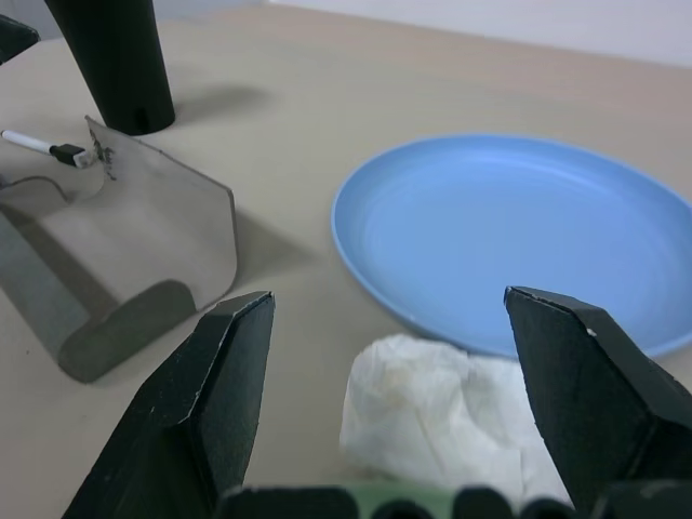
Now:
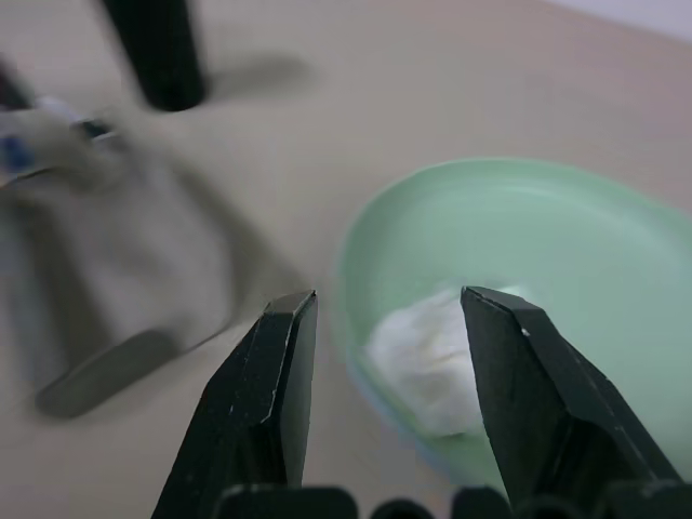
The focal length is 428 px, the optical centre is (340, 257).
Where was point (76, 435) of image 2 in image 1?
[98, 390]
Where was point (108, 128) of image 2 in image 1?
[79, 150]
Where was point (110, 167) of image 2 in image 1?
[89, 179]
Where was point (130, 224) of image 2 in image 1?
[119, 221]
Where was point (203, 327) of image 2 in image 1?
[210, 290]
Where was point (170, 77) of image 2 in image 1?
[140, 100]
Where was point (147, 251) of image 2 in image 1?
[141, 239]
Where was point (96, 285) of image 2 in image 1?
[96, 269]
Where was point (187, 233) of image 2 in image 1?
[178, 222]
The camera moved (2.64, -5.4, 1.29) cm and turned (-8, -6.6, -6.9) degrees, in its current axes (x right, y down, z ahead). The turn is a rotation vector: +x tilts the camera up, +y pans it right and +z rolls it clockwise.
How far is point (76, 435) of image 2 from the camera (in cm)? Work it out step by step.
Match in image 1: (98, 390)
Lens distortion: small
With the camera's turn undone = (98, 390) rotated by (8, 6.6, 6.9) degrees = (155, 297)
Disparity in y = 297 - 435 = -138 px
Pixels from centre = 297 - 257 = 40 px
Depth = (focal length × move down - pixels from centre × move ahead) / disparity = (428 × (-5.4) - 40 × 1.29) / (-138) = (-2311.2 - 51.6) / (-138) = -2362.8 / (-138) = 17.1 cm
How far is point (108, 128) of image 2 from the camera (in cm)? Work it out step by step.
Match in image 1: (79, 150)
Lens distortion: small
With the camera's turn undone = (79, 150) rotated by (8, 6.6, 6.9) degrees = (149, 64)
Disparity in y = 64 - 128 = -64 px
Pixels from centre = 64 - 257 = -193 px
Depth = (focal length × move down - pixels from centre × move ahead) / disparity = (428 × (-5.4) - (-193) × 1.29) / (-64) = (-2311.2 - (-248.97)) / (-64) = -2062.23 / (-64) = 32.2 cm
